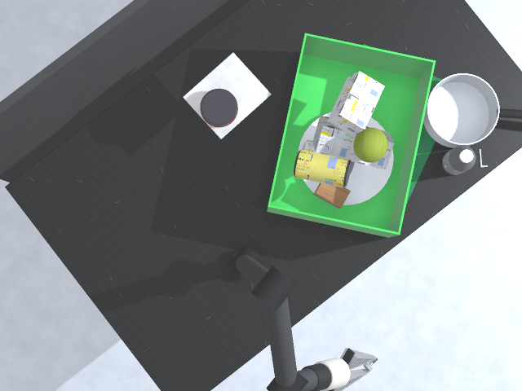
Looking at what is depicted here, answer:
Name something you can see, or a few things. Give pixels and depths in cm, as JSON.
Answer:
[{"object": "bottle", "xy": [458, 160], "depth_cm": 258.8}, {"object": "can", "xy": [322, 168], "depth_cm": 253.7}]

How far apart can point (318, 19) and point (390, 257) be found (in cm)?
91.3

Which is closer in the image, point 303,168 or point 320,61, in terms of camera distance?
point 303,168

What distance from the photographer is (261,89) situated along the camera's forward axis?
8.401ft

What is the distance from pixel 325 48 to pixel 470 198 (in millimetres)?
971

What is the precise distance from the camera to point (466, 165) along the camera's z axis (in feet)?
8.512

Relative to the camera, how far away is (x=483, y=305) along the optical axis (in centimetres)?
336.6

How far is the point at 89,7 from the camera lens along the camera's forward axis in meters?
3.421

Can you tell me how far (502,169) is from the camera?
339.3cm

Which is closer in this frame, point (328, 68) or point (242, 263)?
point (242, 263)

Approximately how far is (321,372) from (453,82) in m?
0.910

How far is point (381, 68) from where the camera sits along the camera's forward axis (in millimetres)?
2707

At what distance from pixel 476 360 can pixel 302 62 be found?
1.160m

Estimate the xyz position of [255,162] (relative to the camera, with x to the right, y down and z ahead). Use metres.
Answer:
(-0.013, -0.080, 2.727)

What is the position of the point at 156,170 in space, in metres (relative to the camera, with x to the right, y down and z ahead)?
(-0.254, -0.060, 2.725)

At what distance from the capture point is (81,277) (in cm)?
270.7

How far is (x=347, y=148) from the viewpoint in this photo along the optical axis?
2.579 meters

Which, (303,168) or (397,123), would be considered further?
(397,123)
